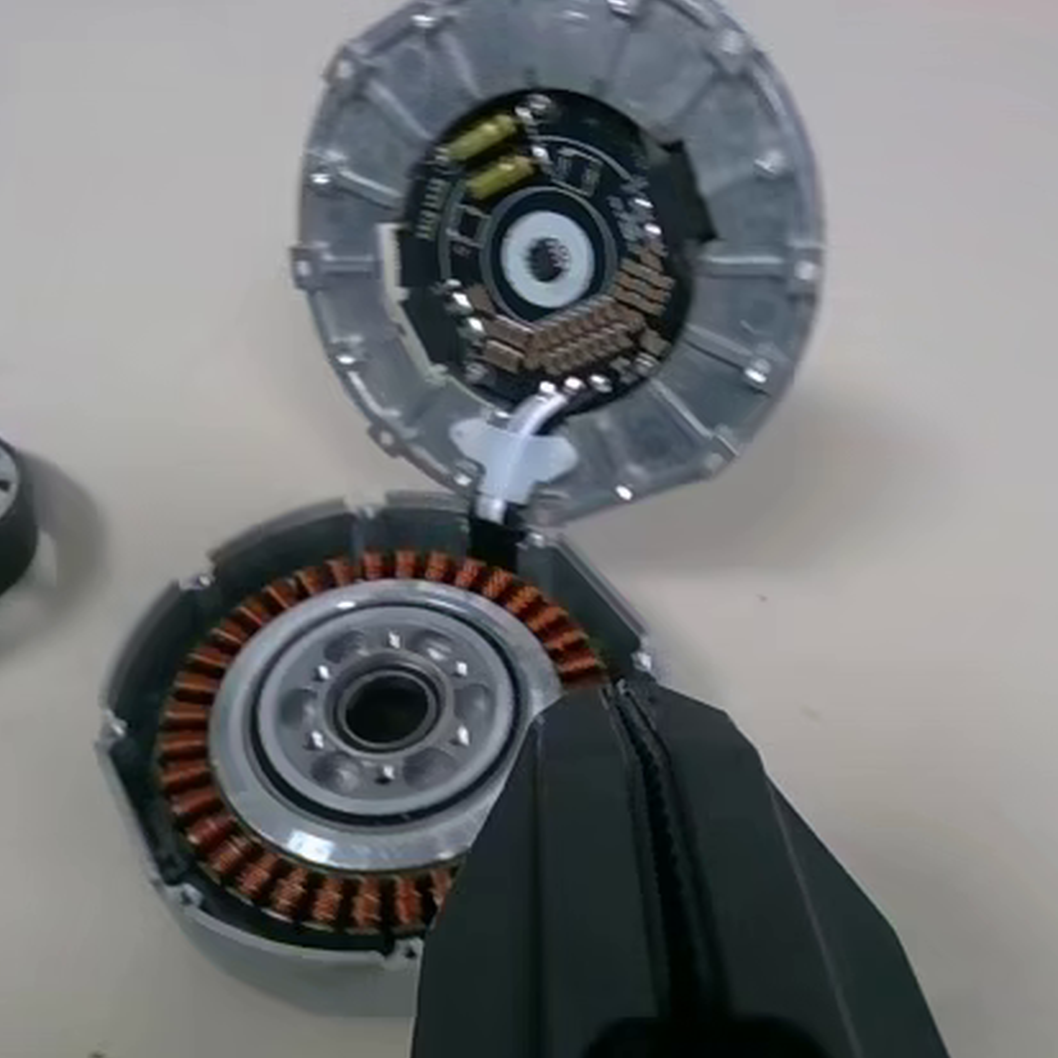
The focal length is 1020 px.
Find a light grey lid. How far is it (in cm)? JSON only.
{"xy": [664, 57], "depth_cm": 15.4}
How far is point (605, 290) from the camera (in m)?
0.18
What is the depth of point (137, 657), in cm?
17.5
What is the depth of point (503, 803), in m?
0.08
